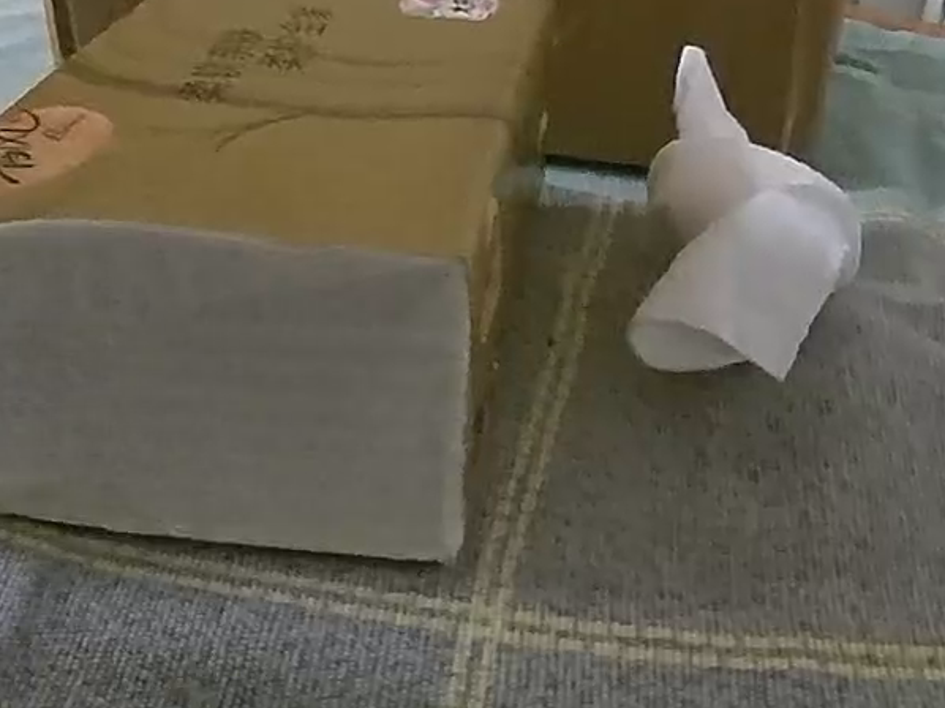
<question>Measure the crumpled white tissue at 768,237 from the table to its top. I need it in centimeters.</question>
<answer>In this pose, the height of the crumpled white tissue at 768,237 is 3.9 cm.</answer>
